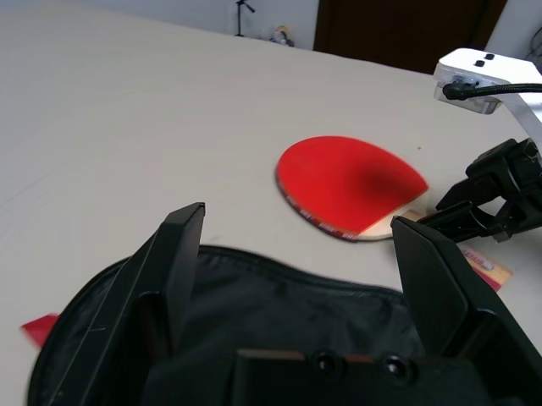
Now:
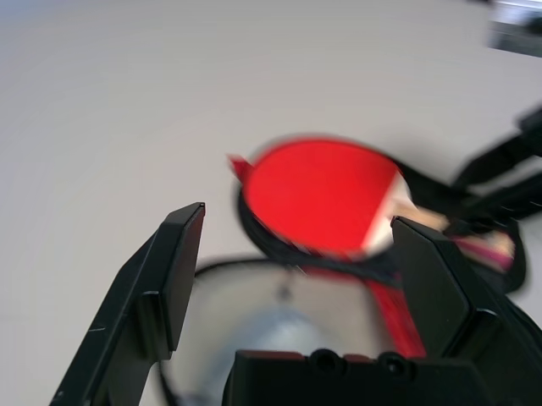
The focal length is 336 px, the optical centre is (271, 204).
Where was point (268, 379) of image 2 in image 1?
on the gripper
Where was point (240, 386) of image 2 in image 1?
on the gripper
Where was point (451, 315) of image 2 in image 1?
on the gripper
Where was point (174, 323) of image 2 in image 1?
on the gripper
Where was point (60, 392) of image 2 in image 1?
on the gripper
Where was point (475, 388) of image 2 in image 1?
on the gripper
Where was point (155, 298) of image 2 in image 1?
on the gripper
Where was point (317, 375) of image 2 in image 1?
on the gripper
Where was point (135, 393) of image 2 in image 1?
on the gripper
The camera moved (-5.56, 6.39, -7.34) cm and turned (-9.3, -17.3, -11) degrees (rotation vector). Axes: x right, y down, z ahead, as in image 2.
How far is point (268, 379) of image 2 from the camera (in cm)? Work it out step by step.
In image 1: it moves with the camera, so can't triangulate
Estimated depth ~ 5.7 cm
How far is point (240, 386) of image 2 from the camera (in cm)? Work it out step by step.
In image 1: it moves with the camera, so can't triangulate
Estimated depth ~ 5.6 cm
